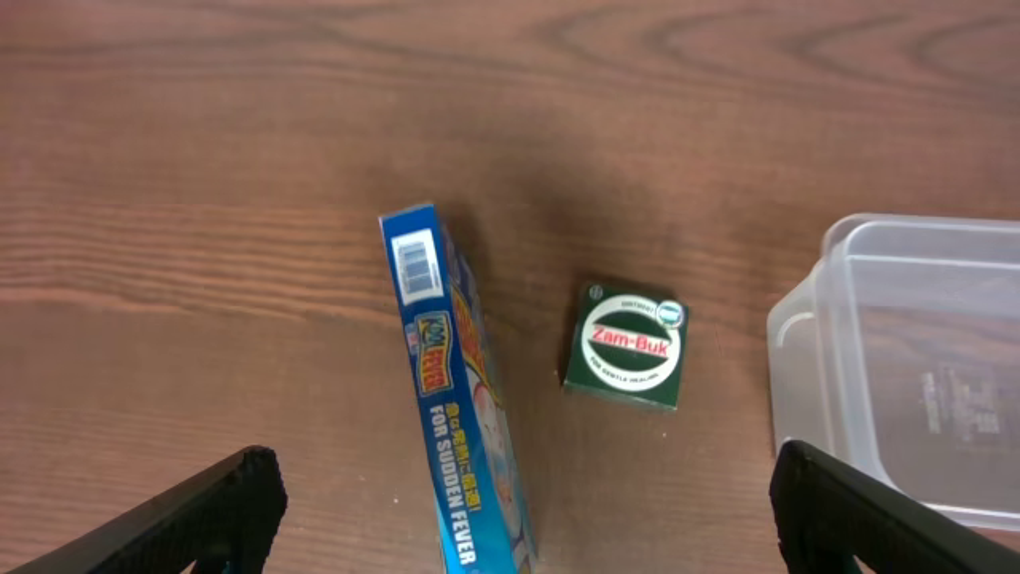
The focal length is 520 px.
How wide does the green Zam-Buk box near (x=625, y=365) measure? 6.1 centimeters
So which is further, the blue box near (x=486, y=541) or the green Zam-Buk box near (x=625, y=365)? The green Zam-Buk box
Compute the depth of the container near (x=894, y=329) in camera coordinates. 31.3 centimeters
